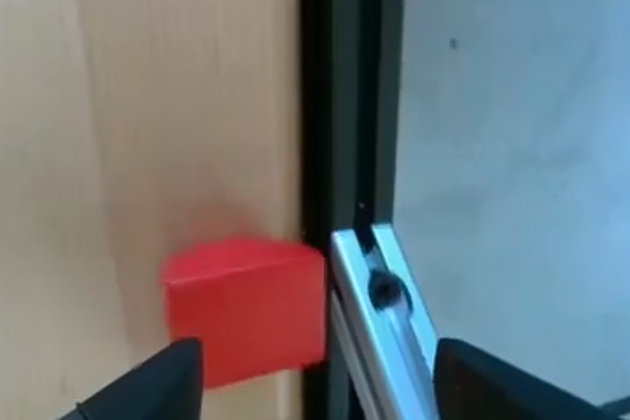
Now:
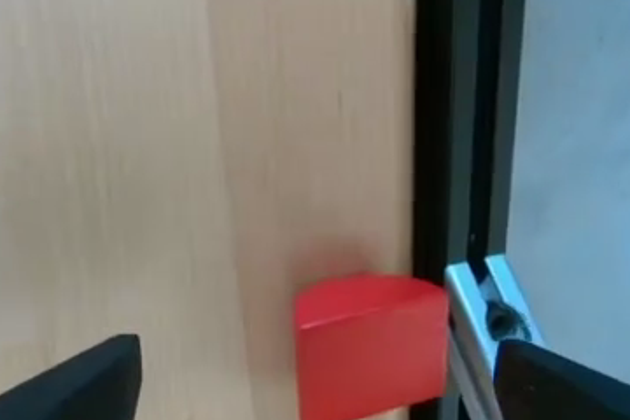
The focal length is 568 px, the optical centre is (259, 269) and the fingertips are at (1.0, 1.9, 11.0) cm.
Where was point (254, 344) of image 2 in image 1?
[132, 305]
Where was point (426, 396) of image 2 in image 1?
[308, 360]
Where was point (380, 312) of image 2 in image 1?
[257, 273]
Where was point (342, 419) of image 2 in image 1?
[222, 380]
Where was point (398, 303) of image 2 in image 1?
[276, 265]
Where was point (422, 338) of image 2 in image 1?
[302, 301]
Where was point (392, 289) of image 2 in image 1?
[271, 252]
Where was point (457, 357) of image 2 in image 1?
[342, 325]
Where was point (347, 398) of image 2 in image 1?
[226, 359]
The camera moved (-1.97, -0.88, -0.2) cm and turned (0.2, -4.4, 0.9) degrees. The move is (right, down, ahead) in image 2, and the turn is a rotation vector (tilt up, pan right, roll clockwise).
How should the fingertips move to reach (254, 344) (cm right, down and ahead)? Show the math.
Match in image 1: (132, 305)
Lens distortion: small
With the camera's turn undone = (132, 305) rotated by (-0.2, 4.4, -0.9) degrees = (178, 308)
Shift in x = 178 - 254 = -76 px
Pixels from centre = 178 - 259 = -81 px
Depth = (focal length * move right - pixels from centre * move ahead) / shift = (568 * (-1.97) - (-81) * (-0.2)) / (-76) = (-1118.96 - 16.2) / (-76) = -1135.16 / (-76) = 14.9 cm
Right of the camera = (x - centre x) * depth / focal length = (254 - 259) * 14.9 / 568 = -0.1 cm
Down from the camera = (y - centre y) * depth / focal length = (344 - 269) * 14.9 / 568 = 2.0 cm
Offset = (right, down, depth) - fingertips = (-0.1, 2.0, 14.9) - (1.0, 1.9, 11.0) = (-1.1, 0.1, 3.9) cm
Would closing now pinch that exact spot? no
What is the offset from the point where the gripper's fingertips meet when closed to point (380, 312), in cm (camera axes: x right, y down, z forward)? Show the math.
Match in image 1: (257, 273)
Lens distortion: small
With the camera's turn undone = (257, 273) rotated by (-0.2, 4.4, -0.9) degrees = (301, 275)
Shift in x = 301 - 380 = -79 px
Pixels from centre = 301 - 259 = 42 px
Depth = (focal length * move right - pixels from centre * move ahead) / shift = (568 * (-1.97) - 42 * (-0.2)) / (-79) = (-1118.96 - (-8.4)) / (-79) = -1110.56 / (-79) = 14.1 cm
Right of the camera = (x - centre x) * depth / focal length = (380 - 259) * 14.1 / 568 = 3.0 cm
Down from the camera = (y - centre y) * depth / focal length = (312 - 269) * 14.1 / 568 = 1.1 cm
Offset = (right, down, depth) - fingertips = (3.0, 1.1, 14.1) - (1.0, 1.9, 11.0) = (2.0, -0.8, 3.1) cm
Would closing now pinch that exact spot? no
